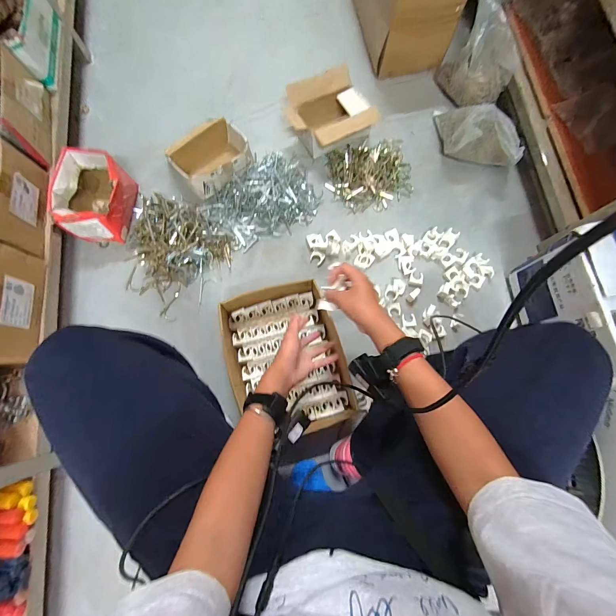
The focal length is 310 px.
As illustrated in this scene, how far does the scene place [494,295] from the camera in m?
0.770

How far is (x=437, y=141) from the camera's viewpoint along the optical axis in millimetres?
870

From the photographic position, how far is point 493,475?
0.314 metres

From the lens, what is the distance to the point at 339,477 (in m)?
0.668

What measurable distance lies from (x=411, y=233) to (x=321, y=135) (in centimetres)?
33.3

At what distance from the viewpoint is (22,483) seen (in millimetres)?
559

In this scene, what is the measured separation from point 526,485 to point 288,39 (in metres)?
1.220

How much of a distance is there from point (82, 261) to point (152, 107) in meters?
0.511

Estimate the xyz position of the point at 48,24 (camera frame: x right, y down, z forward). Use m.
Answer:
(-0.636, -0.694, 0.748)

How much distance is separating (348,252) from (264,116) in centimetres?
48.8

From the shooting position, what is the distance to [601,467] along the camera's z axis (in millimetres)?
389

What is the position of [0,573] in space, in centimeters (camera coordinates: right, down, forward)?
(-52.0, 44.9, 51.8)

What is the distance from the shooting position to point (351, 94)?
2.658ft

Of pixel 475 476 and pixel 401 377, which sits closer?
pixel 475 476

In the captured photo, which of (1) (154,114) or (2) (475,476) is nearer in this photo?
(2) (475,476)

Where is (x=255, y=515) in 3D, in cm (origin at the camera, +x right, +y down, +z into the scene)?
(-5.8, 23.0, 33.9)

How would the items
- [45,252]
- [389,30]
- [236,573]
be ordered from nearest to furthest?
[236,573], [45,252], [389,30]

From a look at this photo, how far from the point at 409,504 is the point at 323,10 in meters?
1.291

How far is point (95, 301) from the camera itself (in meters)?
0.757

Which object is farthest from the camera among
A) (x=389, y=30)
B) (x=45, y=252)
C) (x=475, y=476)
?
(x=389, y=30)

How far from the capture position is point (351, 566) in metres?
0.315

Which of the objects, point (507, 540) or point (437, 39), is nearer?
point (507, 540)

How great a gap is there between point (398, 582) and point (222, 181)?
83.2cm
